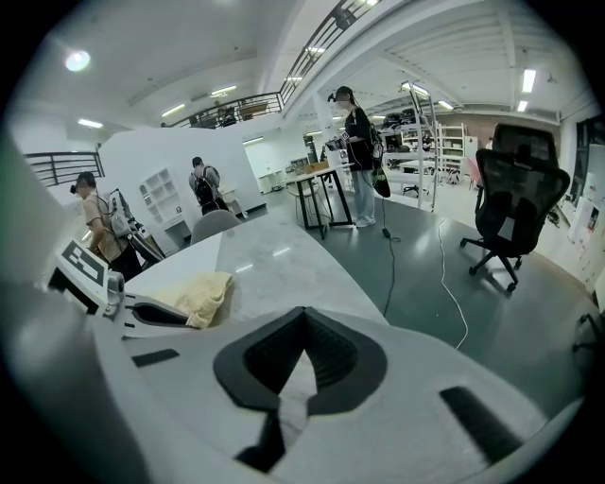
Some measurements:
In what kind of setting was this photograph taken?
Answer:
It was taken in a large indoor workspace with a smooth, dark greenish floor.
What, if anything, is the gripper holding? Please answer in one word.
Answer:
Nothing
Please report the distance between the lens and point <241, 150>. Report lengths in metres.
Answer:
approx. 3.11 m
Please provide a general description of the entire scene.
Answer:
The wide-angle view shows a large, bright indoor workspace with white walls, ceiling lights and railings along an upper level. A pale table with a yellowish cloth on it lies just beyond the gripper, and a black office chair stands on the right. Three people wearing backpacks are standing farther back in the room.
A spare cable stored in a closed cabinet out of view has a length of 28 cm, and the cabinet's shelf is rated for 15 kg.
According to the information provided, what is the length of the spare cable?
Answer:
28 cm
Given the pants near <198, 295> and point <187, 174>, return the one farther from the camera.
Answer:
point <187, 174>
